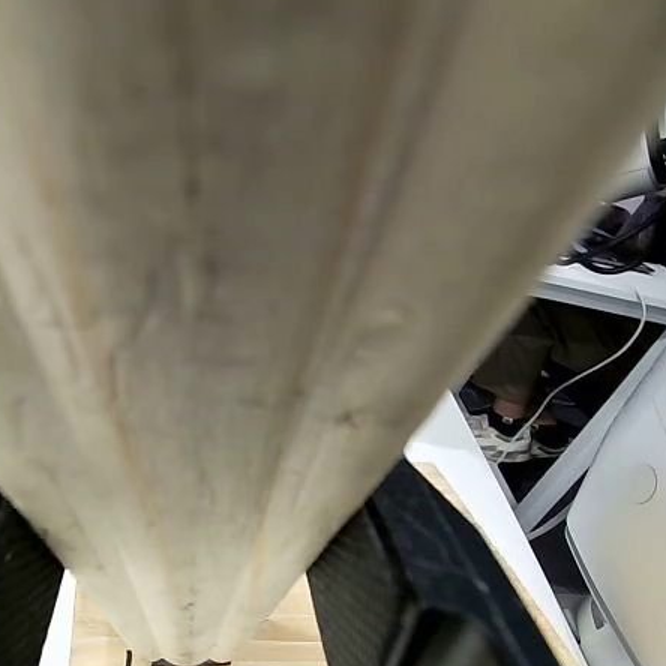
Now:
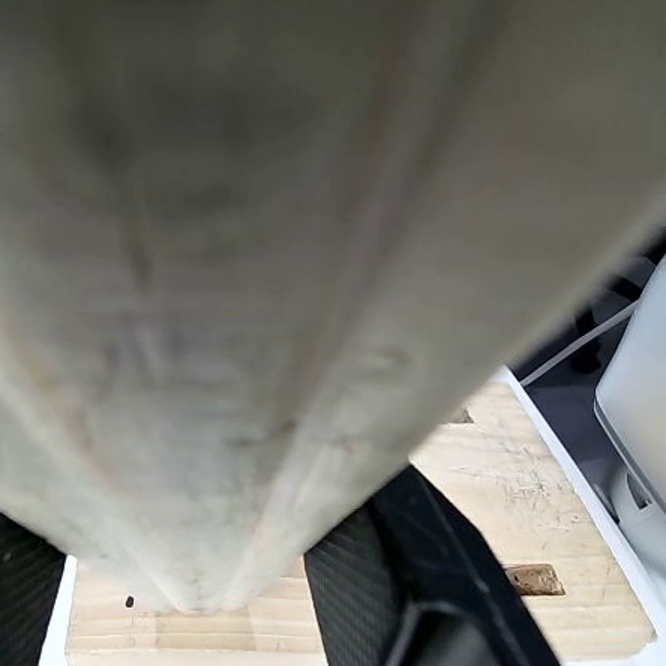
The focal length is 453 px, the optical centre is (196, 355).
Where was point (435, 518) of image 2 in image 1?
on the gripper
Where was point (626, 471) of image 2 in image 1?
[590, 599]
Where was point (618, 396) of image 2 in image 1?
[581, 520]
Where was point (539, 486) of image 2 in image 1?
hidden
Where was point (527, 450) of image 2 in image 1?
hidden
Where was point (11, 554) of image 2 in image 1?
on the gripper
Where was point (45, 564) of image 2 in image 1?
on the gripper
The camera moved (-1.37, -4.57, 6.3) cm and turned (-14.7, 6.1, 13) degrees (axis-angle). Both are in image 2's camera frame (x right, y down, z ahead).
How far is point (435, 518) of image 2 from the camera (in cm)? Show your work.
In image 1: it moves with the camera, so can't triangulate
Depth by eye ~ 6.0 cm
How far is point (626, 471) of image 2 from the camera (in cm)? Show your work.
In image 1: (590, 599)
Lens distortion: small
With the camera's turn undone = (590, 599) rotated by (14.7, -6.1, -13) degrees = (515, 380)
Disparity in x = 515 - 626 = -111 px
Pixels from centre = 515 - 196 = 319 px
Depth = (focal length * move right - pixels from centre * move ahead) / disparity = (453 * (-1.37) - 319 * 6.3) / (-111) = (-620.61 - 2009.7) / (-111) = -2630.31 / (-111) = 23.7 cm
